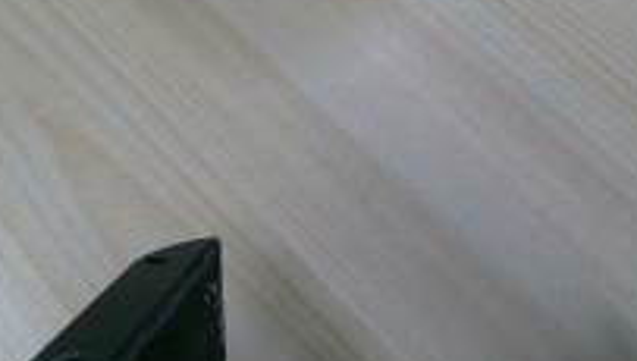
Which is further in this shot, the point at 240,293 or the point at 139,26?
the point at 139,26

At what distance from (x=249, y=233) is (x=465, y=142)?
0.143 ft

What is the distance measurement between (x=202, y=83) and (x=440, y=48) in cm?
4.7

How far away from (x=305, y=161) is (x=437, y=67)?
0.104 ft

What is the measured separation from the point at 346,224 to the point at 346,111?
23 mm

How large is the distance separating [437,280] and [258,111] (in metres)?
0.047

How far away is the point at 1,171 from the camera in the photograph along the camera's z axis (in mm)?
136

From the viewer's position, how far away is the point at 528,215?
12.1 cm

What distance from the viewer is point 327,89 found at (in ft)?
0.442

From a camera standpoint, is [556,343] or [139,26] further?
[139,26]

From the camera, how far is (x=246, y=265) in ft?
0.408

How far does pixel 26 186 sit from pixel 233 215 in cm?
4.0

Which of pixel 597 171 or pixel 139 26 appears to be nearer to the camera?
pixel 597 171

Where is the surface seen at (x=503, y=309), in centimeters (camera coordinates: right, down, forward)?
(3.3, 2.3, 11.6)

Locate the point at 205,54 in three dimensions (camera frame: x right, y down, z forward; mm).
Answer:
(-22, -25, 140)

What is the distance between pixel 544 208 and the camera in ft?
0.399

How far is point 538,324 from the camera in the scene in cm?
11.4

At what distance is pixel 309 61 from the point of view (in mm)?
137

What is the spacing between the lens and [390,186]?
0.126m

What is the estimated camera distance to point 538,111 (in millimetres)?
128

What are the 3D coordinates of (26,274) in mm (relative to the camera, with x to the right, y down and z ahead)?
(-52, 17, 128)
